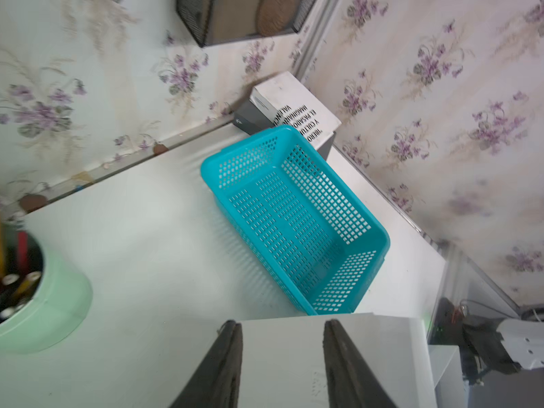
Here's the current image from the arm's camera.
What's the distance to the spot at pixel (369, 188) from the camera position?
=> 70.4 centimeters.
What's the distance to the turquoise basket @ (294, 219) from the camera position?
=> 54.8 centimeters.
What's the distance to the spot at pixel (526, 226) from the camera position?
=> 58.9 centimeters.
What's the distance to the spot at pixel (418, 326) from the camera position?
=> 16.5 centimeters.
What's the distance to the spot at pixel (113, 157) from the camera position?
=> 48.2 centimeters.
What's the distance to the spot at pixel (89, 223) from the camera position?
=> 40.6 centimeters.
